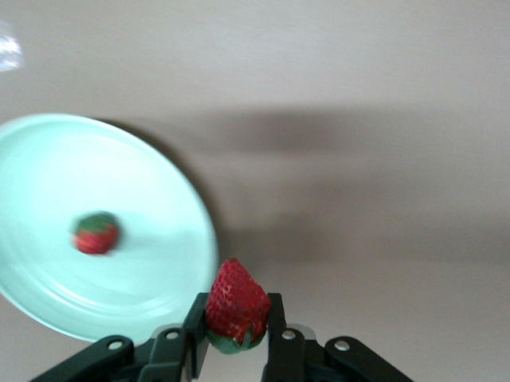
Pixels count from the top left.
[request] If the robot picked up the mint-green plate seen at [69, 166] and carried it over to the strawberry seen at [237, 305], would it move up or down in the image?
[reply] down
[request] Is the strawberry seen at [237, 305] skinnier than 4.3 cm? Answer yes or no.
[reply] yes
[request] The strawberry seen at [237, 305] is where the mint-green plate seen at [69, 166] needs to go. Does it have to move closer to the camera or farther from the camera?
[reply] closer
